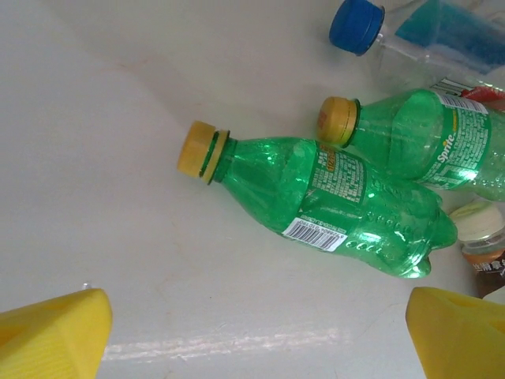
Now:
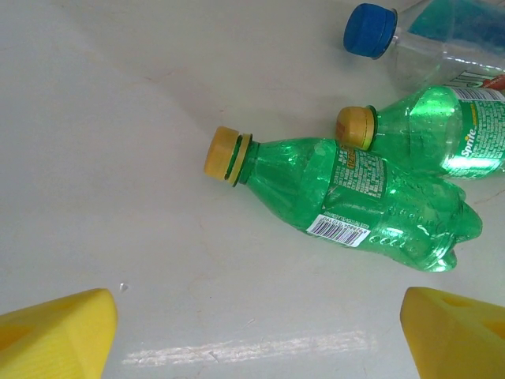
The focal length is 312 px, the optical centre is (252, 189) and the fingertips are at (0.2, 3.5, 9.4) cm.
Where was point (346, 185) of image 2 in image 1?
[324, 189]
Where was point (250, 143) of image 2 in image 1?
[227, 140]
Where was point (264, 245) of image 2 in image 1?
[238, 247]
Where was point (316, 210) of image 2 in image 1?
[293, 213]
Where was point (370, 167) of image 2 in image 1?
[350, 171]
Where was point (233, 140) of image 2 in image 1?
[210, 135]
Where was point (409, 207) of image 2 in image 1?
[387, 212]
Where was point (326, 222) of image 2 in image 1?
[303, 225]
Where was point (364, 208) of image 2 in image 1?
[342, 213]
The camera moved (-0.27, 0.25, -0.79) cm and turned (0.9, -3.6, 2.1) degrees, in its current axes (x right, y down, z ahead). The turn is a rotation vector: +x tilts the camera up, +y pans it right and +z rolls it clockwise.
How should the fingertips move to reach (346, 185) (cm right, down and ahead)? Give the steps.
Same point in image 1: (324, 189)
Lens distortion: small
Corrected for the turn = (324, 189) rotated by (-0.9, 3.6, -2.1) degrees = (345, 191)
Shift in y = 191 - 185 = 6 px, too small to triangulate
Estimated depth ≈ 15.9 cm
Right of the camera = (x - centre x) × depth / focal length = (346 - 252) × 15.9 / 312 = 4.8 cm
Down from the camera = (y - centre y) × depth / focal length = (185 - 189) × 15.9 / 312 = -0.2 cm
From the fingertips = (right, down, depth) - fingertips = (4.8, -0.2, 15.9) - (0.2, 3.5, 9.4) = (4.6, -3.7, 6.5) cm
Would closing now pinch that exact spot? no
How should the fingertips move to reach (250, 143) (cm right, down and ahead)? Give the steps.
Same point in image 1: (227, 140)
Lens distortion: small
Corrected for the turn = (227, 140) rotated by (-0.9, 3.6, -2.1) degrees = (245, 146)
Shift in x = 245 - 250 = -5 px, too small to triangulate
Estimated depth ≈ 17.2 cm
Right of the camera = (x - centre x) × depth / focal length = (250 - 252) × 17.2 / 312 = -0.1 cm
Down from the camera = (y - centre y) × depth / focal length = (143 - 189) × 17.2 / 312 = -2.5 cm
From the fingertips = (right, down, depth) - fingertips = (-0.1, -2.5, 17.2) - (0.2, 3.5, 9.4) = (-0.3, -6.0, 7.8) cm
Would closing now pinch that exact spot? no
